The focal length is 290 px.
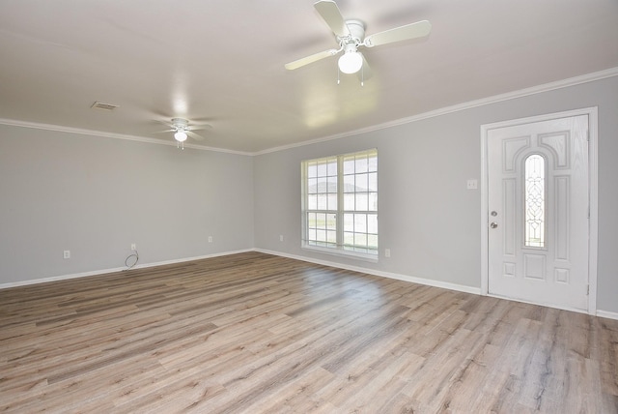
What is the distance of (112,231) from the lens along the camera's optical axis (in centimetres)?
512

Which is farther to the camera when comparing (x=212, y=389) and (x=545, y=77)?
(x=545, y=77)

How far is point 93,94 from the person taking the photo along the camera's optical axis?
10.6 ft

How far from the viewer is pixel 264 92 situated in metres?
3.25

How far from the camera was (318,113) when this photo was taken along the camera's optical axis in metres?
4.07

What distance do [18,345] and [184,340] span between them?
1390mm

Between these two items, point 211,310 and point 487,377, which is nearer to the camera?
point 487,377

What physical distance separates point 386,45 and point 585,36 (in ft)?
4.92

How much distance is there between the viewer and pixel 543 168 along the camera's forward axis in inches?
127

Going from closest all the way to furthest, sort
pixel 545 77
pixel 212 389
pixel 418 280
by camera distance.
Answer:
1. pixel 212 389
2. pixel 545 77
3. pixel 418 280

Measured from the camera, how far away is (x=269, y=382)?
196cm

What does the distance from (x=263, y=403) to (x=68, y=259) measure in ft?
15.4

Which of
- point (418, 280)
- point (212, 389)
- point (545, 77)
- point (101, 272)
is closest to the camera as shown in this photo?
point (212, 389)

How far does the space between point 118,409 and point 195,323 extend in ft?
3.99

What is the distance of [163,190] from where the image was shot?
5.70 metres

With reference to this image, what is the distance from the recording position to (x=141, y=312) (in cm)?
323

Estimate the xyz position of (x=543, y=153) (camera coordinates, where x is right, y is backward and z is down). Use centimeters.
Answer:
(260, -323, -60)

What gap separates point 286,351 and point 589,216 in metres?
3.30

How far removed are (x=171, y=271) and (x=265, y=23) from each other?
450 centimetres

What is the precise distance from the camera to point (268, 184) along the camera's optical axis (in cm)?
675

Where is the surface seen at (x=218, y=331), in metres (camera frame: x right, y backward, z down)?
(-0.85, -2.74, 1.17)

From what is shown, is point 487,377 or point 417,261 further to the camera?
point 417,261

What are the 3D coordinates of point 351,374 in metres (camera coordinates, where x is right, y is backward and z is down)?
(0.30, -2.04, 1.17)
